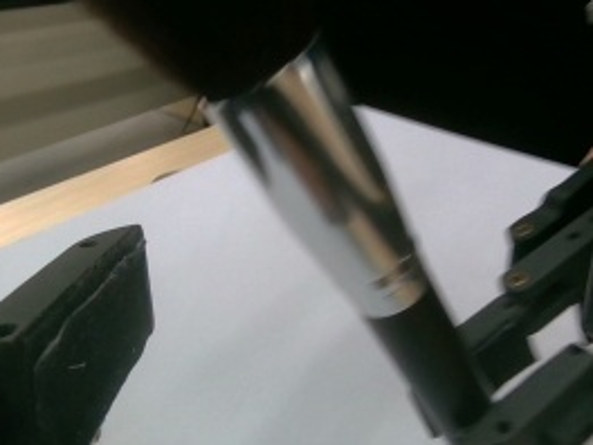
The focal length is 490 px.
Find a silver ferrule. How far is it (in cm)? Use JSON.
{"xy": [288, 122], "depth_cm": 5.8}
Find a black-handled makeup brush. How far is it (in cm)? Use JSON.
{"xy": [183, 14], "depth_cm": 4.7}
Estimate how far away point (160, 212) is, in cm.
39.5
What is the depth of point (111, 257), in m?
0.09
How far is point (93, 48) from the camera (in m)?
1.47
